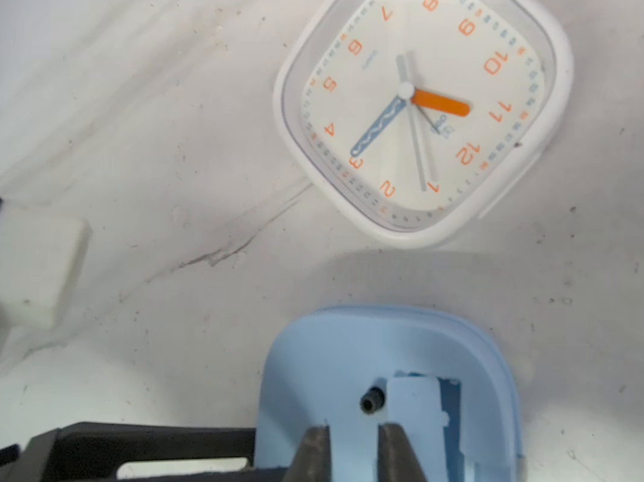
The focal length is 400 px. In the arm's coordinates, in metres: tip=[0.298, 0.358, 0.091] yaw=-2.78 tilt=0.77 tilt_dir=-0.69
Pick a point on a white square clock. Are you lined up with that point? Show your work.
White square clock: at (422, 90)
Spot straight below the gripper: (400, 410)
Gap right in the image ≈ 0.008 m
Gap up in the image ≈ 0.102 m
Image right, in the arm's axes = (cos(yaw), sin(yaw)) = (cos(-2.78), sin(-2.78)) = (-0.935, -0.354)
Image up, in the arm's axes = (-sin(yaw), cos(yaw)) = (0.354, -0.935)
Move = gap right × image right + gap up × image up = 0.008 × (-0.935, -0.354) + 0.102 × (0.354, -0.935) = (0.029, -0.098) m
Goal = tip + move = (0.298, 0.358) + (0.029, -0.098) = (0.327, 0.260) m
Length of the move = √(0.029² + (-0.098)²) = 0.102 m
Lined up (within 0.02 m)? 0.102 ≥ 0.02, so no
